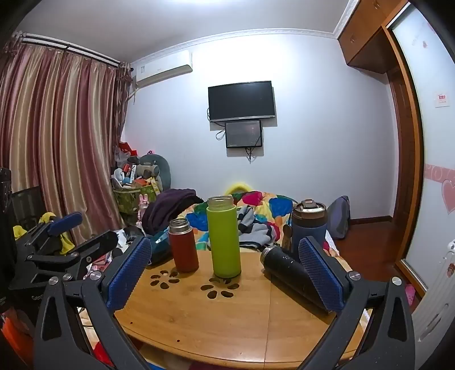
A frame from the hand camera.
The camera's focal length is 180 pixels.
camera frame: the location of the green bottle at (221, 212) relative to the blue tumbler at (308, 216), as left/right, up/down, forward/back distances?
0.169 metres to the left / 0.008 metres up / 0.027 metres forward
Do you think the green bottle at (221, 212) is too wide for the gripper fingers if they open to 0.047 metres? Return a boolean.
true
